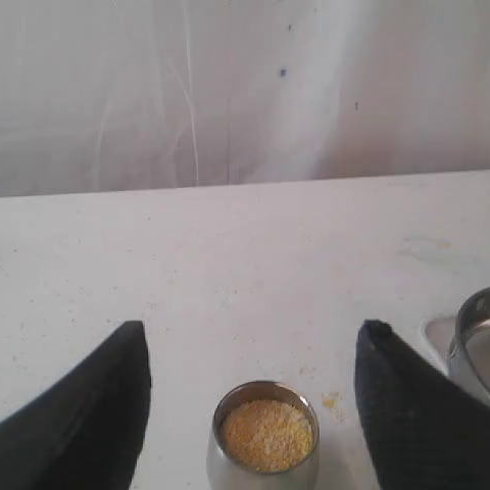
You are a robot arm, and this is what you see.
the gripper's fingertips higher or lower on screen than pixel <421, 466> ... higher
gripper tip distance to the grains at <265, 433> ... 22.4 cm
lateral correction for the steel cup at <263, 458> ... 0.8 cm to the right
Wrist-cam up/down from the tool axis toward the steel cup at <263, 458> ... down
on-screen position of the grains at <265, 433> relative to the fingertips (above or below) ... below
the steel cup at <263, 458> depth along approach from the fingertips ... 13.4 cm
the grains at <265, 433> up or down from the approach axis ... down
